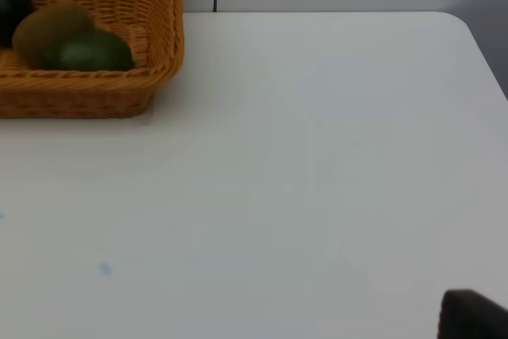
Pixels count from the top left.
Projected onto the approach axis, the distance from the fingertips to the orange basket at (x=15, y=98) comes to 16.0 inches.
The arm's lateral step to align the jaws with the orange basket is 5.3 inches left.
